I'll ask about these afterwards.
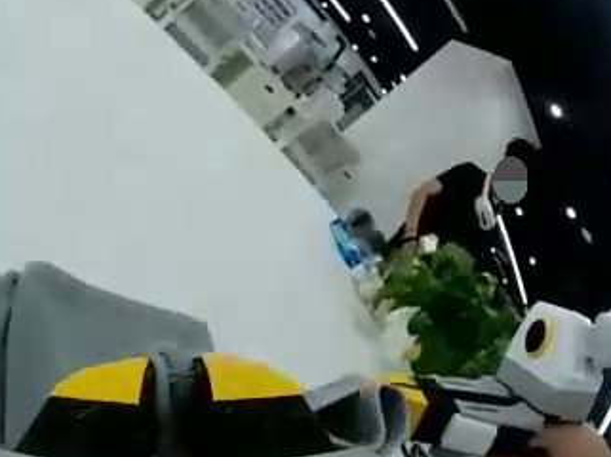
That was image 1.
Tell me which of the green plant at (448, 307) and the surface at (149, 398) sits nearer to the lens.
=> The surface at (149, 398)
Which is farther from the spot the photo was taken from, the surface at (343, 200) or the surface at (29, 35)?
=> The surface at (343, 200)
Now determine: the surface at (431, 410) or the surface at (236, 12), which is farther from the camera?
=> The surface at (236, 12)
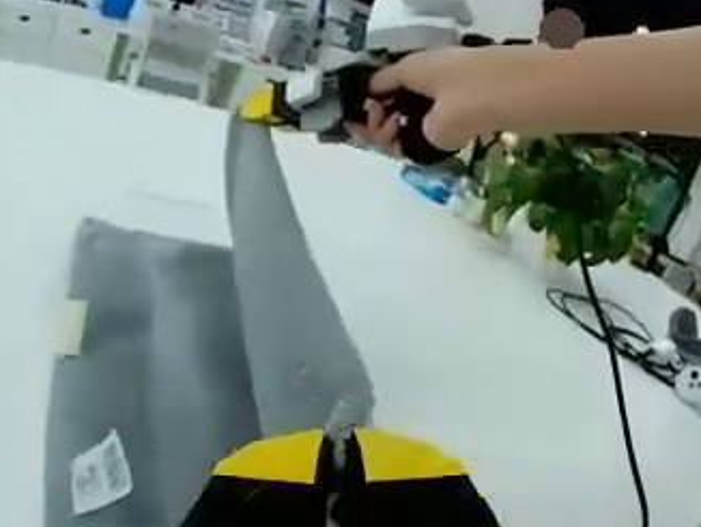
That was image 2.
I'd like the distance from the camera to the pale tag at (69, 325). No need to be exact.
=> 27cm
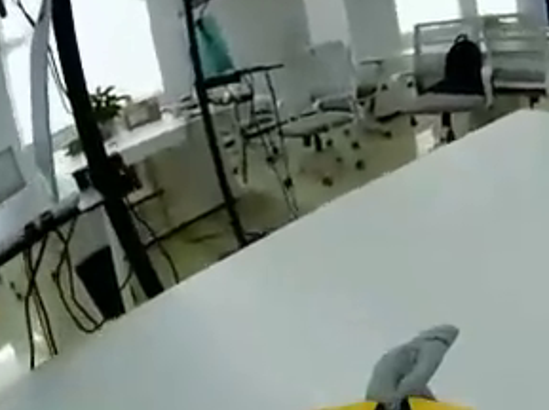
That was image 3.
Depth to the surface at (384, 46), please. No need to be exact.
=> 392cm
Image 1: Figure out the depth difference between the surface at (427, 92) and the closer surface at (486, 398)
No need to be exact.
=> 354cm
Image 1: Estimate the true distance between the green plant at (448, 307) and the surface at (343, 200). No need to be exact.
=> 264cm
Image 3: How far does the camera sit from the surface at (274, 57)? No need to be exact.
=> 455cm
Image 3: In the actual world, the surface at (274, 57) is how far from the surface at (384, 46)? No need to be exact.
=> 132cm
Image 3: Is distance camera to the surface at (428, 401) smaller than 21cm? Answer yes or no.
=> Yes
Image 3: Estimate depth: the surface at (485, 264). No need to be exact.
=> 30cm
